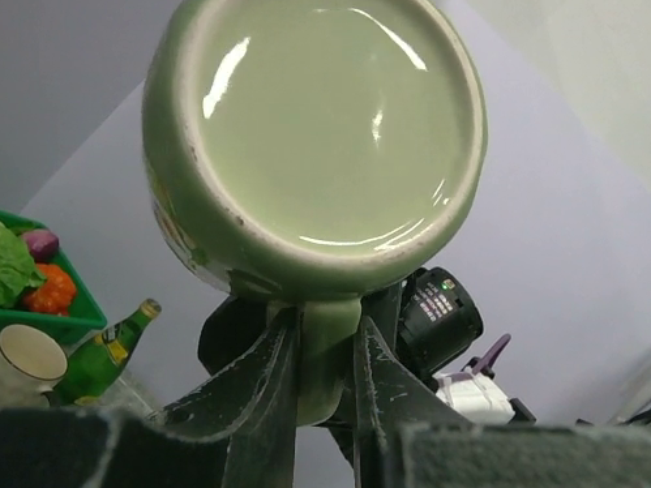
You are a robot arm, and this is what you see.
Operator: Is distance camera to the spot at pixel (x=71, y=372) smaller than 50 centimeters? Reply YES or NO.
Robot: NO
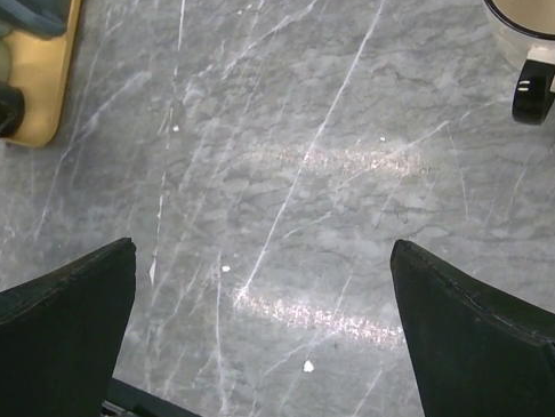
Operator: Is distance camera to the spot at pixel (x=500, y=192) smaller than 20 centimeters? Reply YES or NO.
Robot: NO
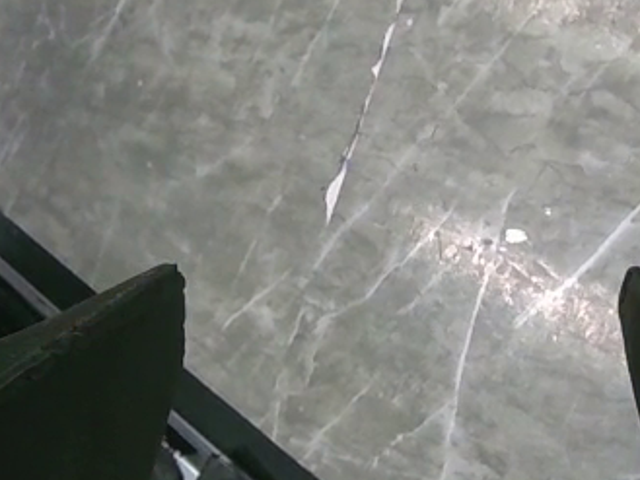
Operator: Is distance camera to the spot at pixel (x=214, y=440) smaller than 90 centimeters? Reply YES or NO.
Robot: YES
